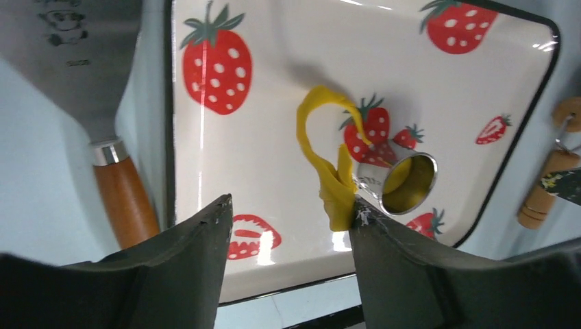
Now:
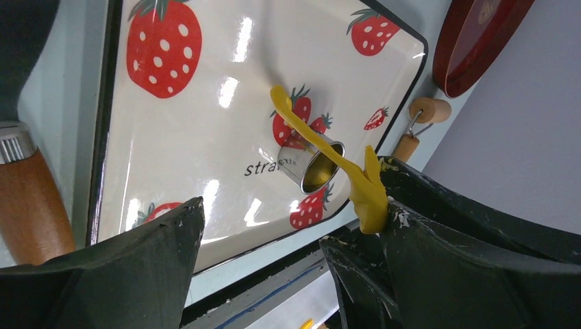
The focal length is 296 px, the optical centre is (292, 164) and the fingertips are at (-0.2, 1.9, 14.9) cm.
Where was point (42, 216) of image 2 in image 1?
[130, 209]
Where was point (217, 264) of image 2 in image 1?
[301, 287]
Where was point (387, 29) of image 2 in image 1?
[479, 17]
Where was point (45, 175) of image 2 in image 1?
[133, 176]
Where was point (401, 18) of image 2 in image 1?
[498, 2]
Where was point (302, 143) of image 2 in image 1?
[384, 159]
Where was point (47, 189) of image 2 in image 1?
[134, 187]
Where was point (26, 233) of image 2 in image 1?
[120, 222]
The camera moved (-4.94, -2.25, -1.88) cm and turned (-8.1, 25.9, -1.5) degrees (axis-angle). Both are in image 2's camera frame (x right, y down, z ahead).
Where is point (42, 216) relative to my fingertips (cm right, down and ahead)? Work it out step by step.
Same point in image 1: (130, 209)
Lens distortion: small
With the camera's turn undone = (130, 209) rotated by (8.1, -25.9, 1.5) degrees = (-120, 169)
Parallax in x = -120 − 42 = -162 px
Pixels from centre = -120 − 292 = -412 px
Depth = (focal length × move right − pixels from centre × move ahead) ÷ parallax = (296 × (-4.94) − (-412) × (-1.88)) ÷ (-162) = (-1462.24 − 774.56) ÷ (-162) = -2236.8 ÷ (-162) = 13.8 cm
Right of the camera = (x − centre x) × depth ÷ focal length = (42 − 292) × 13.8 ÷ 296 = -11.7 cm
Down from the camera = (y − centre y) × depth ÷ focal length = (216 − 164) × 13.8 ÷ 296 = 2.4 cm
Offset = (right, down, depth) − fingertips = (-11.7, 2.4, 13.8) − (-0.2, 1.9, 14.9) = (-11.5, 0.5, -1.1) cm
Is that point where the fingertips would close? no
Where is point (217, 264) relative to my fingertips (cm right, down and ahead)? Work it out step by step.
Same point in image 1: (301, 287)
Lens distortion: small
With the camera's turn undone = (301, 287) rotated by (8.1, -25.9, 1.5) degrees = (159, 247)
Parallax in x = 159 − 217 = -58 px
Pixels from centre = 159 − 292 = -133 px
Depth = (focal length × move right − pixels from centre × move ahead) ÷ parallax = (296 × (-4.94) − (-133) × (-1.88)) ÷ (-58) = (-1462.24 − 250.04) ÷ (-58) = -1712.28 ÷ (-58) = 29.5 cm
Right of the camera = (x − centre x) × depth ÷ focal length = (217 − 292) × 29.5 ÷ 296 = -7.5 cm
Down from the camera = (y − centre y) × depth ÷ focal length = (264 − 164) × 29.5 ÷ 296 = 10.0 cm
Offset = (right, down, depth) − fingertips = (-7.5, 10.0, 29.5) − (-0.2, 1.9, 14.9) = (-7.3, 8.1, 14.6) cm
Is that point where the fingertips would close? no
